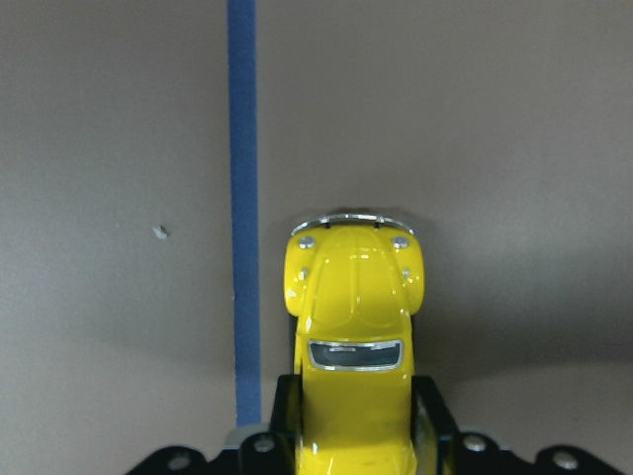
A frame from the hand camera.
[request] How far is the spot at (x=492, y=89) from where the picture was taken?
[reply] 0.164 meters.
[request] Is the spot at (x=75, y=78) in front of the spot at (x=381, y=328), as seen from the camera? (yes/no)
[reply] No.
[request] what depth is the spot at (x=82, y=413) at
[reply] 0.184 meters.
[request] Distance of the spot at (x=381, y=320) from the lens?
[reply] 0.144 meters.
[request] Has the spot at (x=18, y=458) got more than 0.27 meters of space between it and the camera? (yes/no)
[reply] No.
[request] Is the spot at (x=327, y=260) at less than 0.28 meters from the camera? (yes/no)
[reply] Yes.
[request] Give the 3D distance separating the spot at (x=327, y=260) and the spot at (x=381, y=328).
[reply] 0.027 meters.
